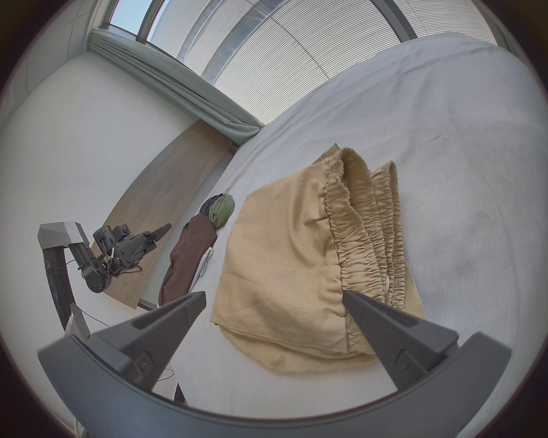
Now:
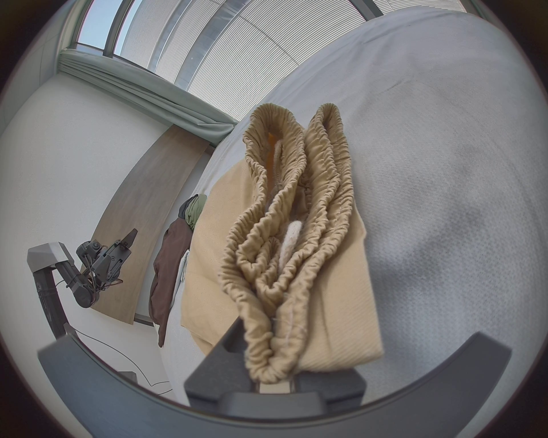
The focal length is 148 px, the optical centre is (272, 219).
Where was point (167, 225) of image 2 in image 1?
[185, 218]
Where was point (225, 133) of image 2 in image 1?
[250, 135]
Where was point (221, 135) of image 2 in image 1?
[245, 136]
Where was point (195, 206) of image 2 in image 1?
[222, 206]
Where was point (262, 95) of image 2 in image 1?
[289, 103]
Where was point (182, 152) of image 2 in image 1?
[206, 147]
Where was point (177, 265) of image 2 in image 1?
[198, 261]
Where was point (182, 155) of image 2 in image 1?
[205, 151]
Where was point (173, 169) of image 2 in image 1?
[195, 163]
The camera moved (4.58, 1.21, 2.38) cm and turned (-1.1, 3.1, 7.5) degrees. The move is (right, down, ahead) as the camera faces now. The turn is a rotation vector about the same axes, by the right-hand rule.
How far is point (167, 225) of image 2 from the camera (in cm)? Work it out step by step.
Same point in image 1: (185, 218)
Lens distortion: too large to triangulate
Depth by eye ~ 83.2 cm
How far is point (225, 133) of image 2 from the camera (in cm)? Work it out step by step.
Same point in image 1: (250, 135)
Lens distortion: too large to triangulate
Depth by eye ~ 106.3 cm
